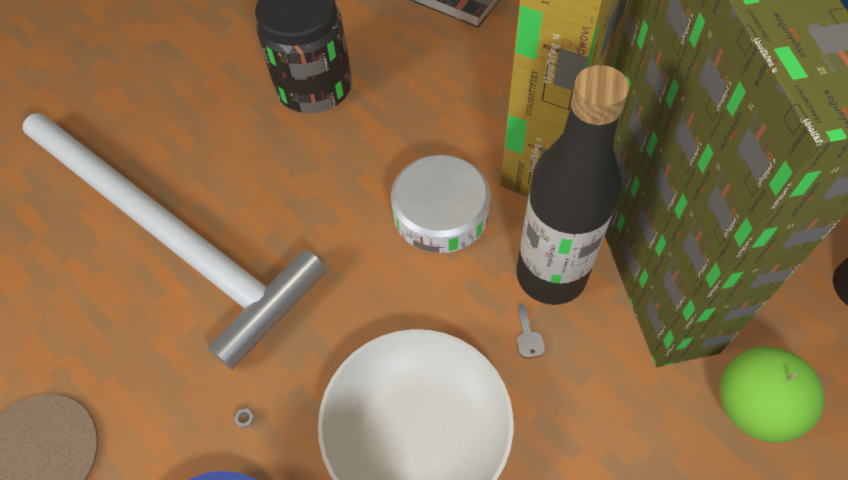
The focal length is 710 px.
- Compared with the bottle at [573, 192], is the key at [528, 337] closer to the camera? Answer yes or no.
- No.
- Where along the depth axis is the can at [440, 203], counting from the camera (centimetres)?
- About 60.2 cm.
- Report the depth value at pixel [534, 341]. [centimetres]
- About 57.1 cm.
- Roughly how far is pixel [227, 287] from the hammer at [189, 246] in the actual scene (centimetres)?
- About 5.2 cm.
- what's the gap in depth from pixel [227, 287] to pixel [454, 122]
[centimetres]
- About 10.5 cm.
